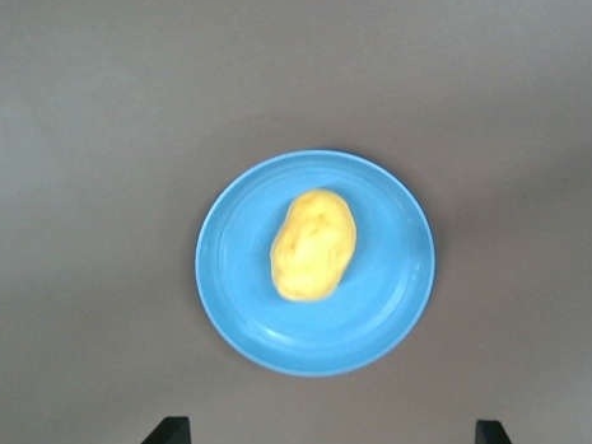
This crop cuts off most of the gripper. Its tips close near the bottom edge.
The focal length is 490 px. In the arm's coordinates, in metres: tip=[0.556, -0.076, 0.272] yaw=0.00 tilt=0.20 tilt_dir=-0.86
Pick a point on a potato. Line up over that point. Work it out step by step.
Potato: pixel (312, 244)
Going straight down, the gripper lands at: (313, 250)
Offset right in the image ≈ -0.001 m
Offset up in the image ≈ 0.005 m
Image right, in the arm's axes = (cos(yaw), sin(yaw)) = (cos(0.00), sin(0.00)) = (1.000, 0.000)
Image up, in the arm's axes = (-sin(yaw), cos(yaw)) = (0.000, 1.000)
Move = offset right × image right + offset up × image up = -0.001 × (1.000, 0.000) + 0.005 × (0.000, 1.000) = (-0.001, 0.005) m
Target = tip + move = (0.556, -0.076) + (-0.001, 0.005) = (0.555, -0.071) m
Distance to move = √((-0.001)² + 0.005²) = 0.005 m
Lined up before moving (within 0.02 m)? 0.005 < 0.02, so yes
